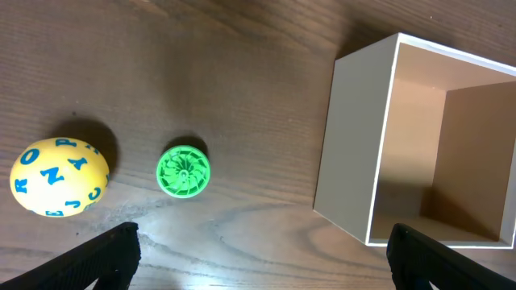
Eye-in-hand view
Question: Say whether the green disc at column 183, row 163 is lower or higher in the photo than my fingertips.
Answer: higher

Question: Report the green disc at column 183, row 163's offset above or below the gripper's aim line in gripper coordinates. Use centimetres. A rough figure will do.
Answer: down by 6 centimetres

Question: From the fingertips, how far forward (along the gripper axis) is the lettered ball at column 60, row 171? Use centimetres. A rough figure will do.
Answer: 9 centimetres

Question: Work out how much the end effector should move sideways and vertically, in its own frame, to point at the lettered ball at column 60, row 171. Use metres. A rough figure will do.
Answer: left by 0.15 metres; down by 0.03 metres

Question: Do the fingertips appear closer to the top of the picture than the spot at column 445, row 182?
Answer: no

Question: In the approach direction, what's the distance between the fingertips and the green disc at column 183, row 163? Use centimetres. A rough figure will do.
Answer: 15 centimetres

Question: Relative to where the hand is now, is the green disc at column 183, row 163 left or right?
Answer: left

